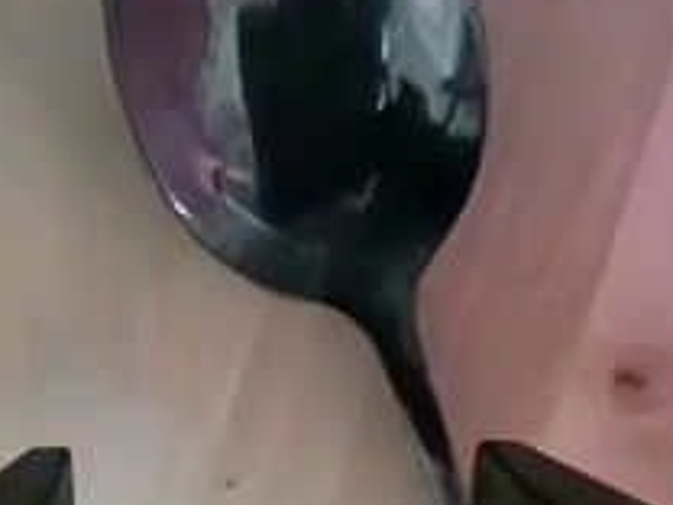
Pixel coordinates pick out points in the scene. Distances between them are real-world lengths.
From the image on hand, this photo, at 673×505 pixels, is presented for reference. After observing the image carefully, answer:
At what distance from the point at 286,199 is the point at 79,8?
0.125 ft

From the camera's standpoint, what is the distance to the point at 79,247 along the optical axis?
0.142 metres

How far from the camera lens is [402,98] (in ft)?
0.431

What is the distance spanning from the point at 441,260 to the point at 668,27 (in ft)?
0.141

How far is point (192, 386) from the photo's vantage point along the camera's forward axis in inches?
5.78

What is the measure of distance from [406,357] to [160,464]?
1.49 inches

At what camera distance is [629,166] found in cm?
15.2

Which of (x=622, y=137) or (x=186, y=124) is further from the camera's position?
(x=622, y=137)

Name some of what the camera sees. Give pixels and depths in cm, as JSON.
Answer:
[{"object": "dark spoon", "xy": [296, 24], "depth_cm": 12.7}]

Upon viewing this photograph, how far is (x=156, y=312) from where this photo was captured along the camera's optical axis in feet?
0.475

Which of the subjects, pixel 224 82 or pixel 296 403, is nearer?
pixel 224 82

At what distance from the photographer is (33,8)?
138 millimetres

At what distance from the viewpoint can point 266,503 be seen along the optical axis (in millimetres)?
150

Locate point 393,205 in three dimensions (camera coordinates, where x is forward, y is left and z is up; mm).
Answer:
(136, -7, 6)

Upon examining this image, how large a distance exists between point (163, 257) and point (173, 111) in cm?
2.4

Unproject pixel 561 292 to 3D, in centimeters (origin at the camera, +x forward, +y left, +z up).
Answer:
(15.3, -3.1, -0.6)

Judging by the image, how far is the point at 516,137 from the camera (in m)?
0.149
